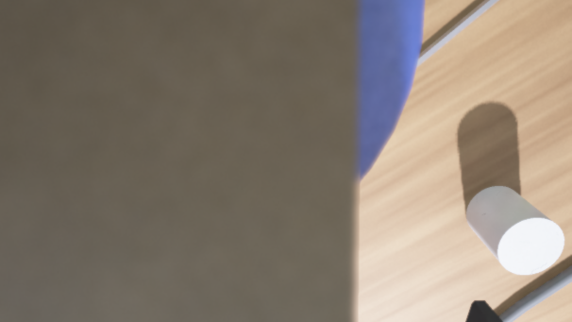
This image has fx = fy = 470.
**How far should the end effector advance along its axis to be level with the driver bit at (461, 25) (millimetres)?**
about 77 millimetres

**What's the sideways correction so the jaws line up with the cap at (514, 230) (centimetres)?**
right: 7.6 centimetres

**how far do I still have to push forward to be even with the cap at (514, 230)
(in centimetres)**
about 3.8 centimetres

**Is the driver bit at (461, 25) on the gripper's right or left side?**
right

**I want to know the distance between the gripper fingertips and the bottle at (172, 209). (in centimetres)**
about 12.1 centimetres

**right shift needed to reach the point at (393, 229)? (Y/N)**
Y

